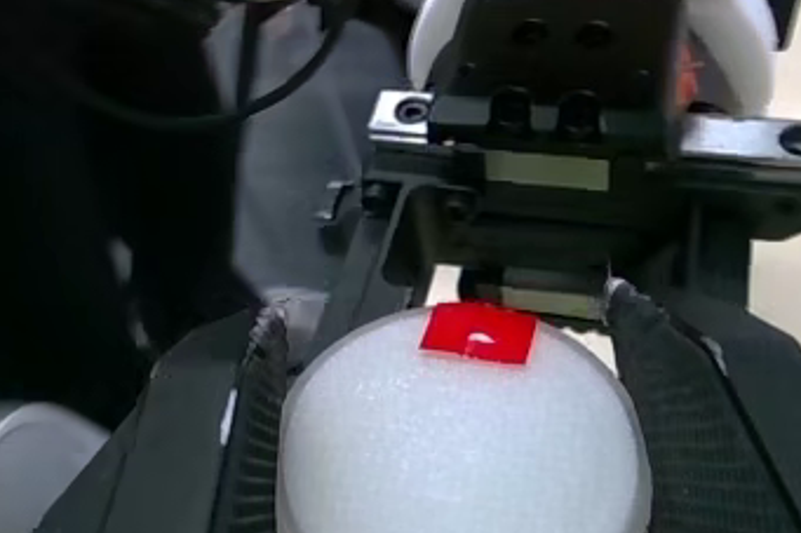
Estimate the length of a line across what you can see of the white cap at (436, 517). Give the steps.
True span ≈ 3.3 cm
Edge pixels: (277, 509), (645, 528)
Span in the image = √((645 − 277)² + (528 − 509)²) = 368 px
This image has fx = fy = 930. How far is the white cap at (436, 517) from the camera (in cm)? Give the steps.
Distance = focal length × true span ÷ span in the image = 930 × 3.3 ÷ 368 = 8.3 cm
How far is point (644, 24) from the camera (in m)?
0.136
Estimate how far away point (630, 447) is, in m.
0.085
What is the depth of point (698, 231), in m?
0.135
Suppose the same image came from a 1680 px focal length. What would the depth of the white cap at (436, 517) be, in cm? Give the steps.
Distance = focal length × true span ÷ span in the image = 1680 × 3.3 ÷ 368 = 15.1 cm
